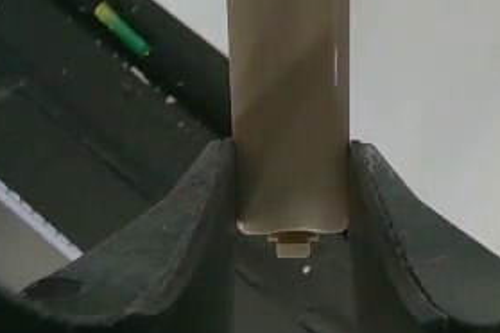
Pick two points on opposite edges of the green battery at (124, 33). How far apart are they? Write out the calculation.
Actual size ~ 4.4 cm
Edge pixels: (97, 6), (145, 54)
Size in pixels = sqrt((145 - 97)**2 + (54 - 6)**2) = 68 px
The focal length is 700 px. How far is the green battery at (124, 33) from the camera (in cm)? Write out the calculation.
Depth = focal length * actual size / size in pixels = 700 * 4.4 / 68 = 45.3 cm
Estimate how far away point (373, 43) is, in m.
0.397
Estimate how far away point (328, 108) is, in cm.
14.2
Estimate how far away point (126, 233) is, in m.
0.095
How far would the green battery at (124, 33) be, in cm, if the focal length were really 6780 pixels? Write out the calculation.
Depth = focal length * actual size / size in pixels = 6780 * 4.4 / 68 = 438.7 cm
